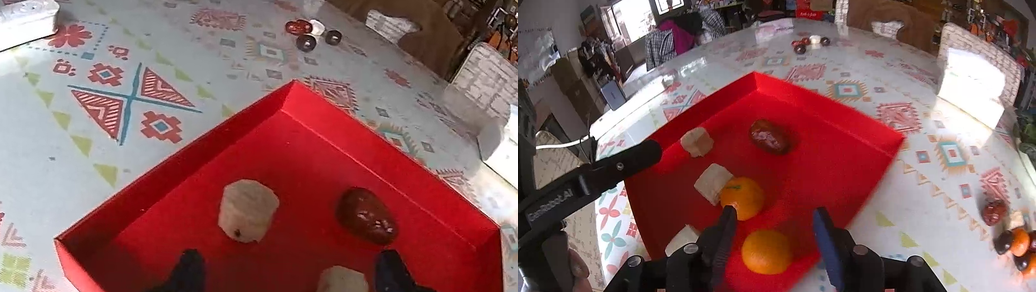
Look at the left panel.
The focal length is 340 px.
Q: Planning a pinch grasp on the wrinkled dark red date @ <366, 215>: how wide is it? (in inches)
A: around 1.1 inches
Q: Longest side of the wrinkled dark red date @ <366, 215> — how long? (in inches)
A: around 1.9 inches
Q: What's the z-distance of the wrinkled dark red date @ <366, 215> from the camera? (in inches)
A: around 8.6 inches
